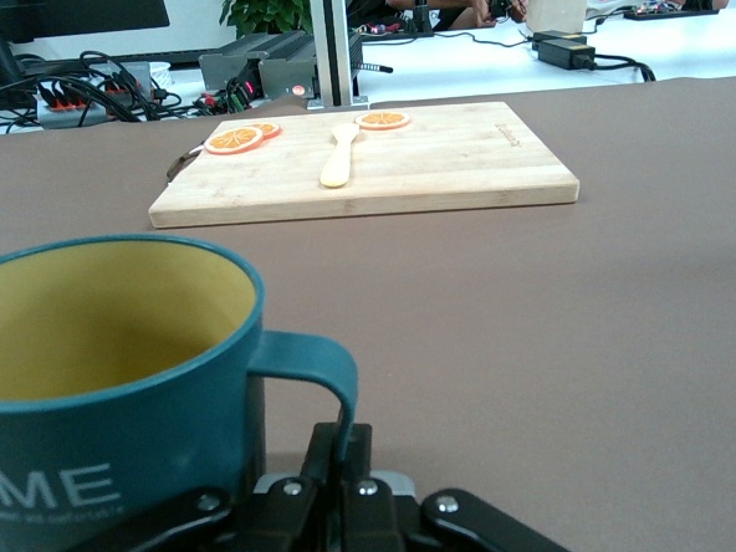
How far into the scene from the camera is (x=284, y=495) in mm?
115

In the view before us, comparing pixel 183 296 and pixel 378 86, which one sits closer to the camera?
pixel 183 296

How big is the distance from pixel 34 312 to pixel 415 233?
0.815 ft

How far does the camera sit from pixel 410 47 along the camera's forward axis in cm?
105.7

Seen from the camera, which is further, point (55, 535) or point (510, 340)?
point (510, 340)

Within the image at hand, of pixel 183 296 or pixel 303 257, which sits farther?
pixel 303 257

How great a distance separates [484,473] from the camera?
0.183 metres

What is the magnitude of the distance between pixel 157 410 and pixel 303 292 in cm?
20.0

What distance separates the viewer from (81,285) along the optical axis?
14.3 cm

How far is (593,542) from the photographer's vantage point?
0.157 m

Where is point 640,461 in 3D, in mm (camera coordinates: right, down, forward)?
(105, 72, 181)

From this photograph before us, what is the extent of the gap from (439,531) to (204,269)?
9.4cm

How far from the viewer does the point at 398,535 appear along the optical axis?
0.312 ft

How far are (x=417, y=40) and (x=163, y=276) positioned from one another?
1146 mm

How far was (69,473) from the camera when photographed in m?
0.091

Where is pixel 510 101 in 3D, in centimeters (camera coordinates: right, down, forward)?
(18.2, -22.3, 61.8)

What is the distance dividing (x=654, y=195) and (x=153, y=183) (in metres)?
0.438

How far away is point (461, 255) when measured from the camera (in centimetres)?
31.7

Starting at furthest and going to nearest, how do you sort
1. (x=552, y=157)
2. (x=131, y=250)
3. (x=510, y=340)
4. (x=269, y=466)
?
(x=552, y=157)
(x=510, y=340)
(x=269, y=466)
(x=131, y=250)

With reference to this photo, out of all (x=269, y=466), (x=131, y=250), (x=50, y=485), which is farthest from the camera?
(x=269, y=466)

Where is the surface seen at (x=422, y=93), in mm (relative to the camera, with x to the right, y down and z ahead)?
(79, -266, 709)

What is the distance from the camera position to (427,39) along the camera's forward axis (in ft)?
3.750

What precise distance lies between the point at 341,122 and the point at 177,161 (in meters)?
0.175
